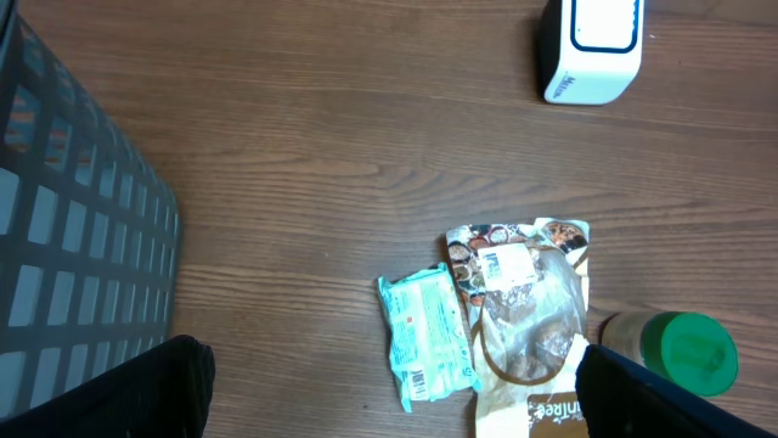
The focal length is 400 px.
[request] Euclidean distance, fingertips → the green-lidded jar?
Options: 0.699 m | 1.015 m | 0.481 m | 0.331 m
[reply] 0.331 m
[request] How far apart are the fingertips and the teal snack packet?
Options: 1.182 m | 0.579 m | 0.284 m | 0.139 m
[reply] 0.284 m
